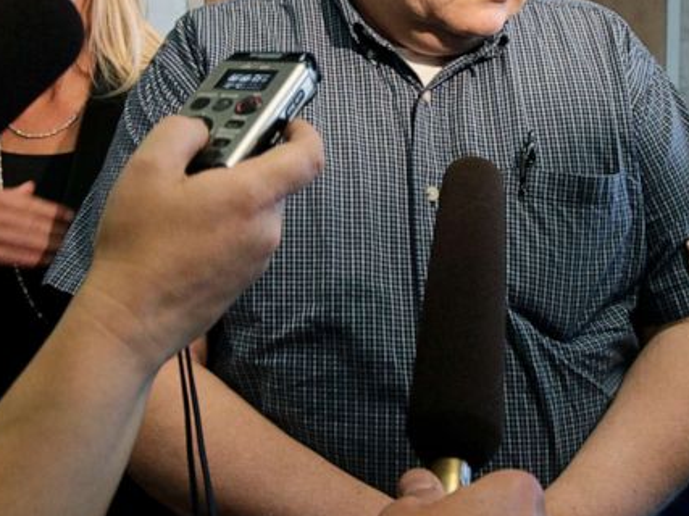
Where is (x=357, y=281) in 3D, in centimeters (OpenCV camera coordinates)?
(1, 3, 116)

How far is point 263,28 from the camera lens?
4.14 feet

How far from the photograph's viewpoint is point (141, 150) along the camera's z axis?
1.92ft

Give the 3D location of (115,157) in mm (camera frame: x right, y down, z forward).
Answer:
(-258, -114, 1158)

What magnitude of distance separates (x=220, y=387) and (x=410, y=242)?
10.6 inches

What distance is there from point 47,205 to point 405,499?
805 mm

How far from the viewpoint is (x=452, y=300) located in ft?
2.48

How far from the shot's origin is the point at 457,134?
123cm

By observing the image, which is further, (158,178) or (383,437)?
(383,437)

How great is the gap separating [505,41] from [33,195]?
2.26 ft

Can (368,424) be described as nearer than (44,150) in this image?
Yes

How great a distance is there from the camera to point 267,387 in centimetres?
115

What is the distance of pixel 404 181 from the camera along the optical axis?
1206 mm

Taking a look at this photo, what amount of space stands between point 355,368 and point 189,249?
618mm

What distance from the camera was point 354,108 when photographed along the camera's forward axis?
1.23 m

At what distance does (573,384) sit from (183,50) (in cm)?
60

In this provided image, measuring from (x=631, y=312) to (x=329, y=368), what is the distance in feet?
1.31

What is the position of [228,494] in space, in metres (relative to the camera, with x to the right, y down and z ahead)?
(-0.12, 0.24, 1.07)

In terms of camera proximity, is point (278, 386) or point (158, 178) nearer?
point (158, 178)

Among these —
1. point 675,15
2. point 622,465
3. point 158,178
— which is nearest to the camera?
point 158,178

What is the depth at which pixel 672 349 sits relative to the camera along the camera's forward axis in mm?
1231

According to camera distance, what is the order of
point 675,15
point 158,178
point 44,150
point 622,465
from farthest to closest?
point 675,15 > point 44,150 > point 622,465 > point 158,178

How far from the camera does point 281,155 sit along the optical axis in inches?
23.5
